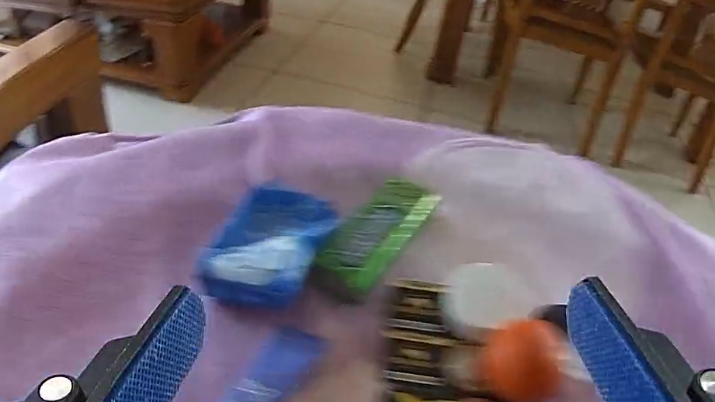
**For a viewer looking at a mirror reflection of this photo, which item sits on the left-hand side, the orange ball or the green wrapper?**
the orange ball

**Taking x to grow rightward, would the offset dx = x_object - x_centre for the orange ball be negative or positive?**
positive

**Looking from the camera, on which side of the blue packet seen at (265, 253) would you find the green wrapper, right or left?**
right

